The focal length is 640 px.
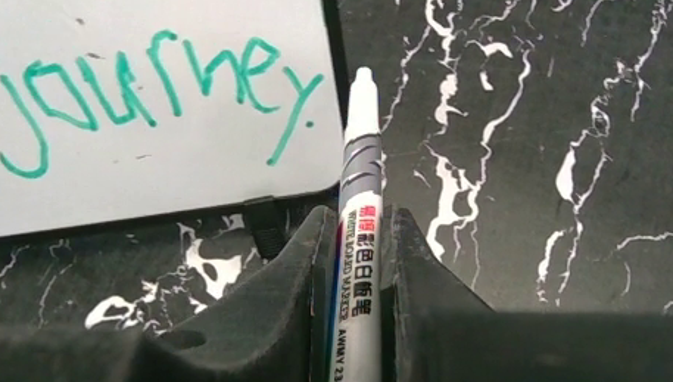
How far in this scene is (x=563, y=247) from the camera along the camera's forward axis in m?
0.298

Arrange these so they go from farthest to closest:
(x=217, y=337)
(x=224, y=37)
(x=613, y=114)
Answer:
(x=613, y=114), (x=224, y=37), (x=217, y=337)

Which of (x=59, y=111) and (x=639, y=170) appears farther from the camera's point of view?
(x=639, y=170)

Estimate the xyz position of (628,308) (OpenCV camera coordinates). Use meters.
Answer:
(0.136, 0.055, 0.289)

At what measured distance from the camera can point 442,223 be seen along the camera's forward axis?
306mm

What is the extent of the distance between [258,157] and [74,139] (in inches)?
2.83

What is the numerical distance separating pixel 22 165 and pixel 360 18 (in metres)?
0.178

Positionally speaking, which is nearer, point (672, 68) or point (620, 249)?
point (620, 249)

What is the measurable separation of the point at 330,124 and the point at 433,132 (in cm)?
7.8

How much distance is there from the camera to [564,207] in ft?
0.997

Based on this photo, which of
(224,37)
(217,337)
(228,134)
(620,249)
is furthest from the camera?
(620,249)

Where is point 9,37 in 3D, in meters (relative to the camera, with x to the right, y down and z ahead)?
(-0.116, -0.055, 0.235)

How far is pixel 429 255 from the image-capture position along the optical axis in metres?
0.112

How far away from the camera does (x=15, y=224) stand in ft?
0.939

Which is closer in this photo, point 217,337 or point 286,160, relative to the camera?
point 217,337

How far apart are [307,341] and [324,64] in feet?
0.551

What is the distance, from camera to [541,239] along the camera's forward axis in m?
0.300

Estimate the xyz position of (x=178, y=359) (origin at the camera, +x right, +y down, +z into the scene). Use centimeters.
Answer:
(-1.0, 1.1, 4.3)

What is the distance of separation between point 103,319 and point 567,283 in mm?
214

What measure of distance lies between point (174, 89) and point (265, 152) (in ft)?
0.146

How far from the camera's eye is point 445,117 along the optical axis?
322mm

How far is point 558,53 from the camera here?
1.077 ft

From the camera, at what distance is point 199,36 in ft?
0.775
